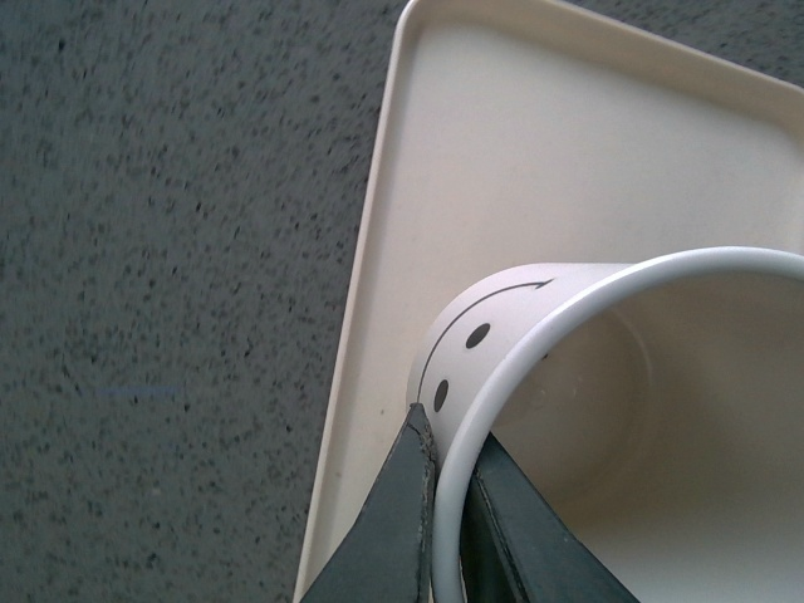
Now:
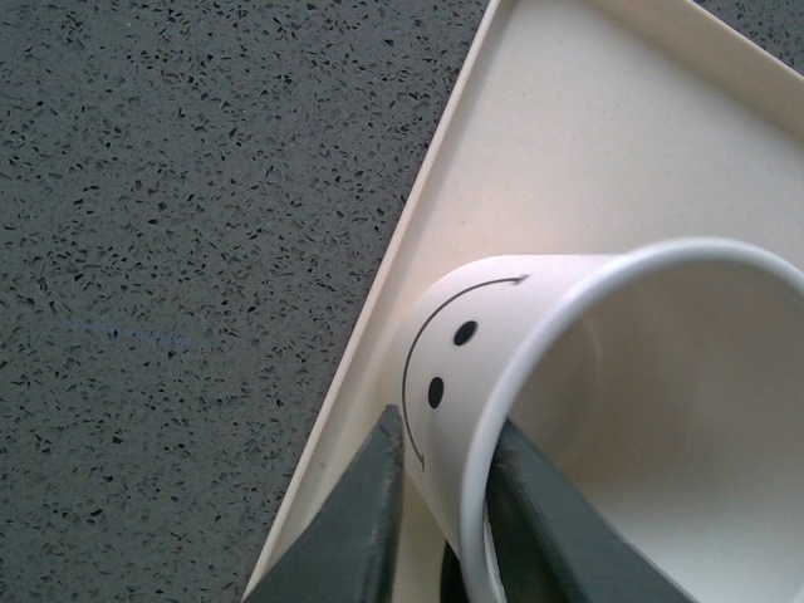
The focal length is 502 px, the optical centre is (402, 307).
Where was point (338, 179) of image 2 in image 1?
[297, 225]
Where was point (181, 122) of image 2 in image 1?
[153, 208]
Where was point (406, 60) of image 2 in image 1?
[333, 111]
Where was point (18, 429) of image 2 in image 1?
[70, 498]
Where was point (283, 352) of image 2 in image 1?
[282, 384]
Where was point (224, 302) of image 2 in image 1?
[222, 352]
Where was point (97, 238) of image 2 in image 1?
[103, 322]
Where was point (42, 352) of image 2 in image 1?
[77, 429]
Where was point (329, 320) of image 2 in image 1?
[317, 348]
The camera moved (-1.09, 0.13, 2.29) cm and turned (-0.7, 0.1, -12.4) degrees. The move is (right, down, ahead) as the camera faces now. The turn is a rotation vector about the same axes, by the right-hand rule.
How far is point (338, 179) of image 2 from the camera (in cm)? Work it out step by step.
In image 1: (297, 225)
Lens distortion: small
Without the rotation = (297, 225) rotated by (0.7, -0.1, 12.4) degrees = (317, 198)
Parallax in x = 317 - 338 = -21 px
Pixels from centre = 317 - 402 = -85 px
Depth = (focal length * move right - pixels from centre * move ahead) / parallax = (502 * (-1.09) - (-85) * 2.29) / (-21) = (-547.18 - (-194.65)) / (-21) = -352.53 / (-21) = 16.8 cm
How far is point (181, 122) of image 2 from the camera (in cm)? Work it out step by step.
In image 1: (153, 208)
Lens distortion: small
Without the rotation = (153, 208) rotated by (0.7, -0.1, 12.4) degrees = (179, 150)
Parallax in y = 150 - 122 = 28 px
Pixels from centre = 150 - 307 = -157 px
Depth = (focal length * move down - pixels from centre * move ahead) / parallax = (502 * 0.13 - (-157) * 2.29) / 28 = (65.26 - (-359.53)) / 28 = 424.79 / 28 = 15.2 cm
